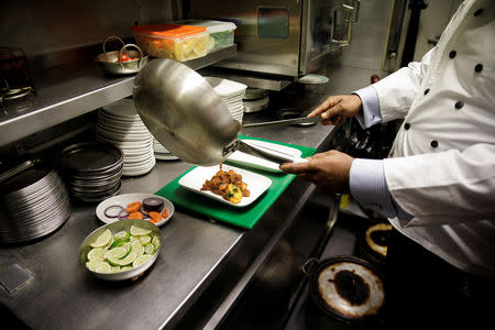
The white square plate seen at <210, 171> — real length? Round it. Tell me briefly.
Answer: About 25cm, I think.
